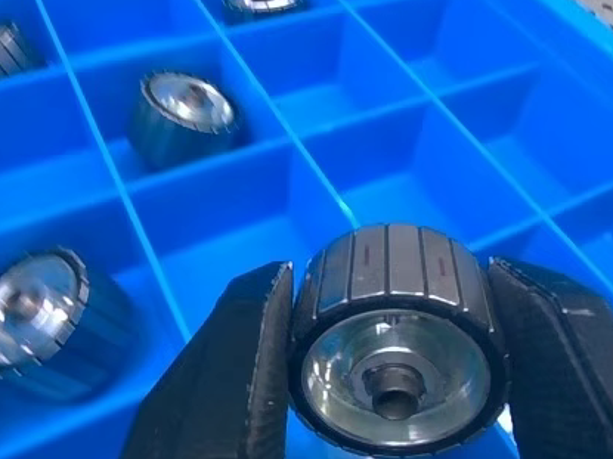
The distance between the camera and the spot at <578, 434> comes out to 61 mm.
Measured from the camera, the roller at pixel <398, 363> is 85 mm away.
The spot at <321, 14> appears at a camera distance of 214 mm.
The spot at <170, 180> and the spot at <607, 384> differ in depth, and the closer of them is the spot at <607, 384>.
